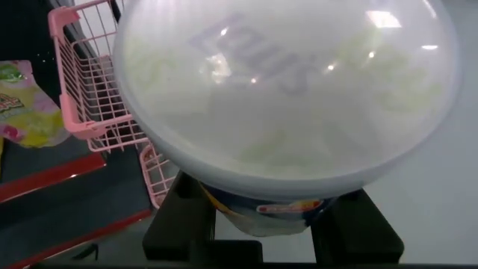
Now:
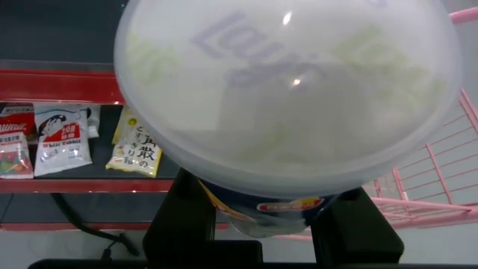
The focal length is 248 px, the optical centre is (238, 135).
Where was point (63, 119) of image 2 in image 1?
out of view
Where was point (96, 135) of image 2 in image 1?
out of view
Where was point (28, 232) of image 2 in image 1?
out of view
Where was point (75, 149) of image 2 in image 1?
out of view
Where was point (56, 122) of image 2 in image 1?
out of view
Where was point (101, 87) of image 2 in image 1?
out of view
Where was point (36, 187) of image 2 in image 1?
out of view
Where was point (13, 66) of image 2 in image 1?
out of view
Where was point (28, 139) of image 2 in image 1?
out of view
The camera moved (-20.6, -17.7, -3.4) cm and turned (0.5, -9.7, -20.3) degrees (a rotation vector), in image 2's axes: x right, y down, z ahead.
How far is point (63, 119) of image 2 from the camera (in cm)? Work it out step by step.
In image 1: out of view, so can't triangulate
Depth: about 65.8 cm
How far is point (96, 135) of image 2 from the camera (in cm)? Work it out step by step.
In image 1: out of view, so can't triangulate
Depth: about 67.5 cm
